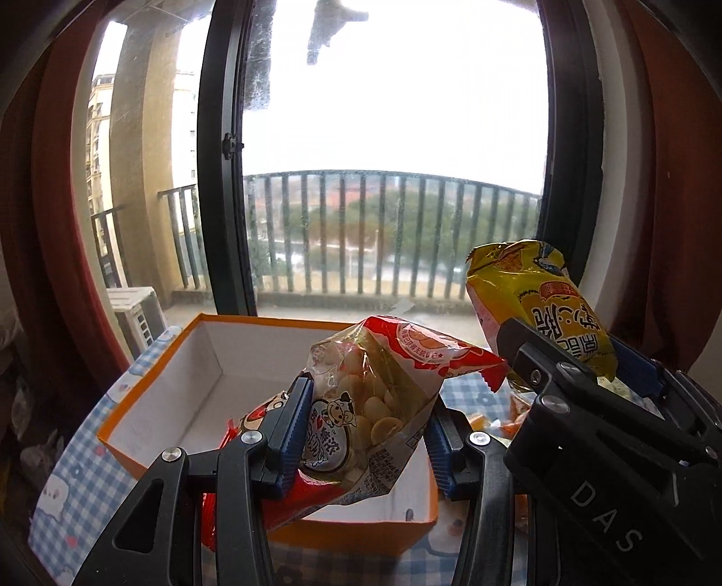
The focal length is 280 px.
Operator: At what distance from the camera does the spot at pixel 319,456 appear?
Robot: 8.8cm.
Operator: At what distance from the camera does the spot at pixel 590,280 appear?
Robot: 49.1cm.
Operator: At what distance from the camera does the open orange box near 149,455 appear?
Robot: 20.9cm.
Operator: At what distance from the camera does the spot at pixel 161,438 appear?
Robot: 23.7cm.
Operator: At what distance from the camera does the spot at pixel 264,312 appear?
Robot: 73.2cm.
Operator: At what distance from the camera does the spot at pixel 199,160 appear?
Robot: 45.0cm.
